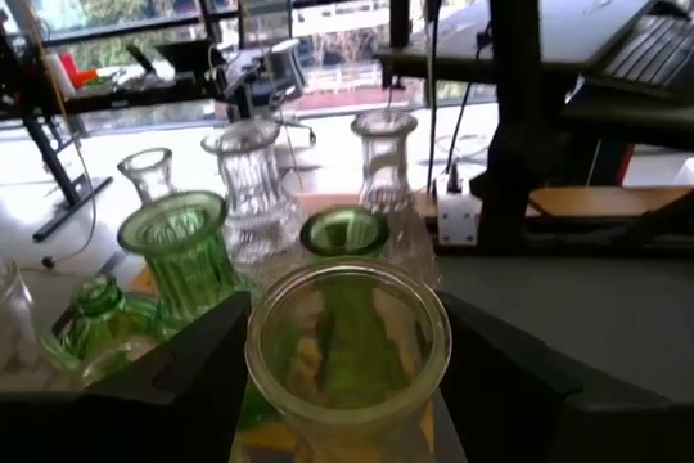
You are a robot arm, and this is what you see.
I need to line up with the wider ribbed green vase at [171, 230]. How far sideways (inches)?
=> Maybe 2.6 inches to the left.
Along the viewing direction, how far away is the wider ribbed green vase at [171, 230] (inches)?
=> I'd say 7.1 inches.
